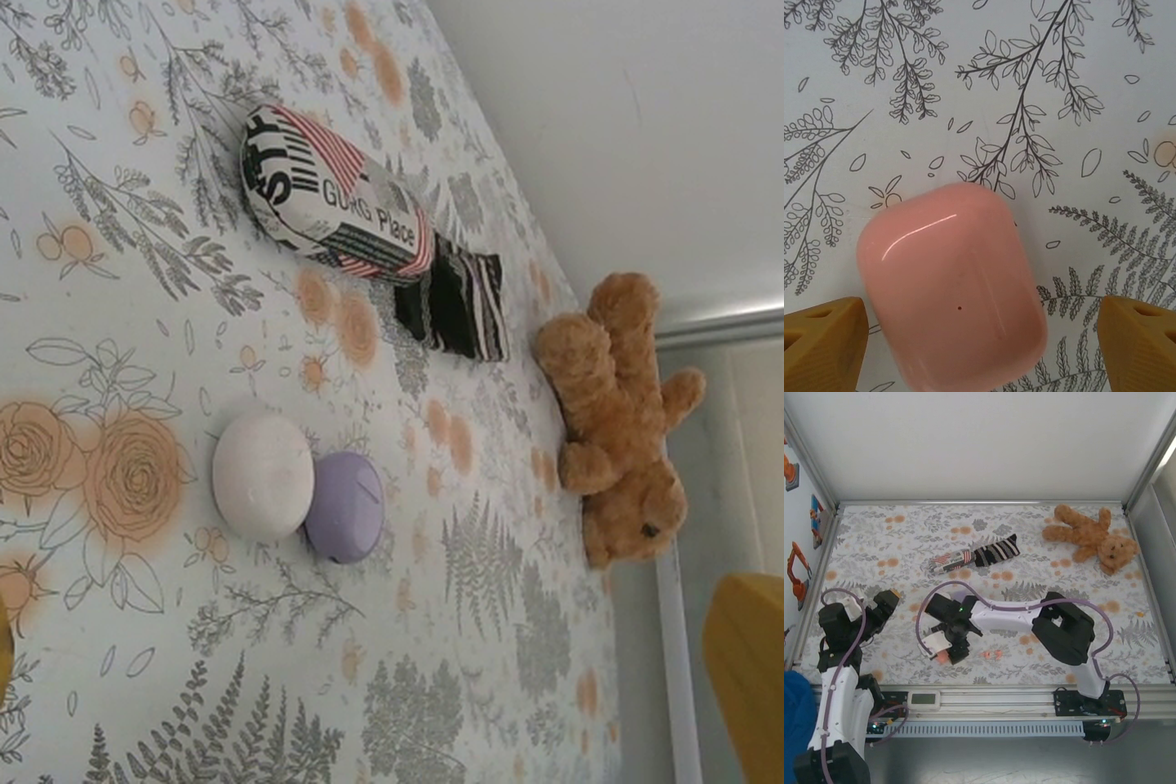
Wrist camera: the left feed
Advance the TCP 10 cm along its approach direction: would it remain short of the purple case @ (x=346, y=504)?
Yes.
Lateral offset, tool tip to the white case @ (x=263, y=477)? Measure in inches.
Estimate: 1.3 in left.
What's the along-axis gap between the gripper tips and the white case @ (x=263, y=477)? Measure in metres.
About 0.145 m along the axis.
